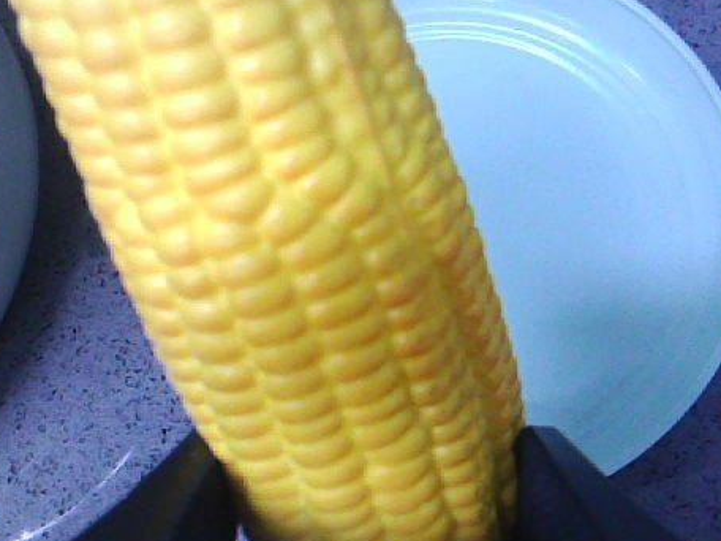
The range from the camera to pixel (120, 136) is 8.8 cm.
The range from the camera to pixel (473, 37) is 29.5 cm.
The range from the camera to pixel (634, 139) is 27.0 cm.
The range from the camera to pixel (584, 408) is 24.4 cm.
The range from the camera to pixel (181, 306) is 9.4 cm.
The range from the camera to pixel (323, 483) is 10.0 cm.
